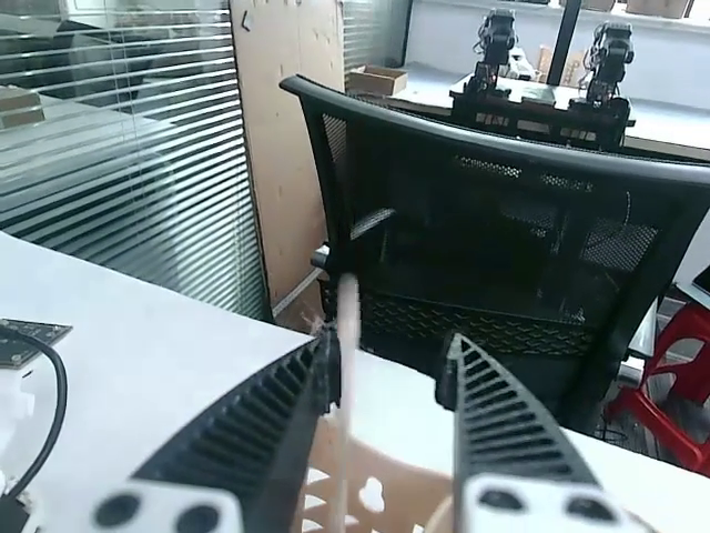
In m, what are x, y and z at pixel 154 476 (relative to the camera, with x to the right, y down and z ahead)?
(-0.034, 0.034, 0.080)

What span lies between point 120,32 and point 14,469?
2.479ft

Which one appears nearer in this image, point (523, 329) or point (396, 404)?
point (396, 404)

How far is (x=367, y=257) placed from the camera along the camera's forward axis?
28.24 inches

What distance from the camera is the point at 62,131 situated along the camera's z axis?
80.5cm

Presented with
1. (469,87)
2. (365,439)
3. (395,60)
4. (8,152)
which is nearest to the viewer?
(365,439)

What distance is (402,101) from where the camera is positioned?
55.73 inches

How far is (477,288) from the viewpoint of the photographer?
0.649m

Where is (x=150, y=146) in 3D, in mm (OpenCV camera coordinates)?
(-411, -230, 957)

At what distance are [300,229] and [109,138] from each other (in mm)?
494

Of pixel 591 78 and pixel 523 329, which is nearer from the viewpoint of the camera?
pixel 523 329

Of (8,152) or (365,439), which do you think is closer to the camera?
(365,439)

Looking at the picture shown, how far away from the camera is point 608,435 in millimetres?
1232

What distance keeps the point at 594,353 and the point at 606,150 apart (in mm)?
540

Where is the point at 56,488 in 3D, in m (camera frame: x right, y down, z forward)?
(-0.204, 0.145, 0.328)

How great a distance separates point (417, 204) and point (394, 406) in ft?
0.881

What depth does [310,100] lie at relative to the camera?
0.559 m

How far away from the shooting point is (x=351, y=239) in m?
0.733

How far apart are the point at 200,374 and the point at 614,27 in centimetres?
95.0

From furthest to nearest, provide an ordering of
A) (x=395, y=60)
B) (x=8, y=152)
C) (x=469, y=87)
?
(x=395, y=60)
(x=469, y=87)
(x=8, y=152)

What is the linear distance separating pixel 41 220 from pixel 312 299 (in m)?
0.647

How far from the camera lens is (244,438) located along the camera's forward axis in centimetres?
9.1

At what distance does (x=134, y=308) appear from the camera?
495 millimetres
